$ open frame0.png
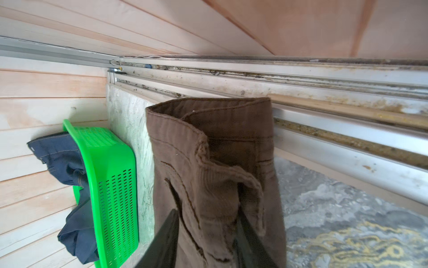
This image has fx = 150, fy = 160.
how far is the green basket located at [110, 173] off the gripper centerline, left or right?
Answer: Best guess: 180 mm to the left.
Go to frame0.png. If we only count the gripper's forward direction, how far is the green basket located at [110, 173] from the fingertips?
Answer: The green basket located at [110, 173] is 171 mm ahead.
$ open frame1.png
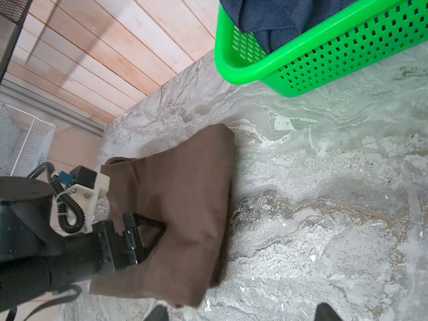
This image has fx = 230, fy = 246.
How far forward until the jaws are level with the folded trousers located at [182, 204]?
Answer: About 230 mm, forward only.
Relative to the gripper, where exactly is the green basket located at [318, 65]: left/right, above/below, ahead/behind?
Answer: Move the gripper 83 mm to the right, 85 mm up and 197 mm forward.
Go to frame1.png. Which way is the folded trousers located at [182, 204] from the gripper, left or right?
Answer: Left, as far as I can tell.
